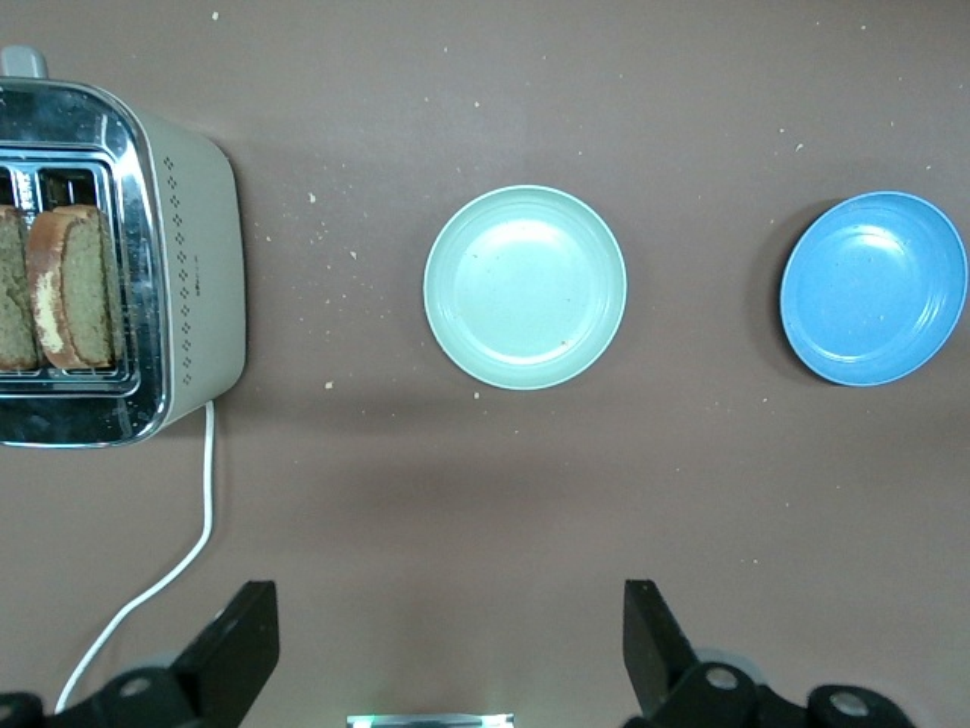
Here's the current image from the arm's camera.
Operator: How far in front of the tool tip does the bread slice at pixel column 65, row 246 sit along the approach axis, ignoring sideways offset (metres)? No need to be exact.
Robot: 0.20 m
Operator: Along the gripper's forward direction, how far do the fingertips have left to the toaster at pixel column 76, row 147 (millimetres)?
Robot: 231 mm
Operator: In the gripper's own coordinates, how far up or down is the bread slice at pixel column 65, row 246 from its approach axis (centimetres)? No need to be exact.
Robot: up: 12 cm
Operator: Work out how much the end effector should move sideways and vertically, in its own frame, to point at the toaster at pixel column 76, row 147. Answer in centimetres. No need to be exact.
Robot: left: 26 cm / up: 19 cm
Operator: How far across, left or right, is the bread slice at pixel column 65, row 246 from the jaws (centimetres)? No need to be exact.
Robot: left: 25 cm
